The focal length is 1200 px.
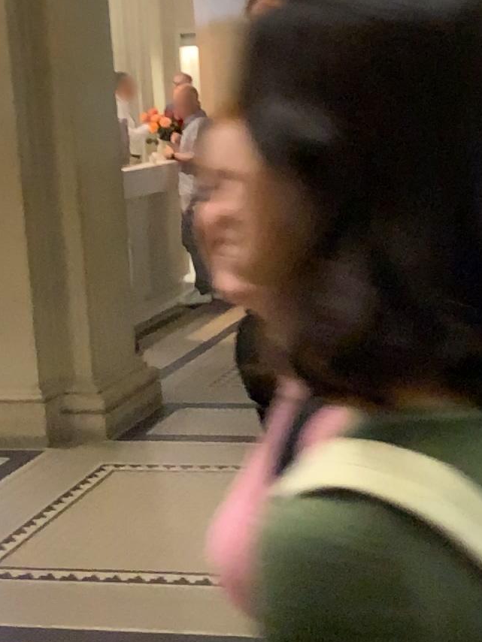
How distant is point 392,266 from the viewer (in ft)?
2.45

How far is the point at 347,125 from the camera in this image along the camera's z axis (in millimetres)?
759

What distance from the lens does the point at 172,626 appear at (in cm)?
373

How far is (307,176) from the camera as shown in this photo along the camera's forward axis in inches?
31.0

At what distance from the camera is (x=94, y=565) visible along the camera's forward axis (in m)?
4.23

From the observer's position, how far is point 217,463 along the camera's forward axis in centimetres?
505
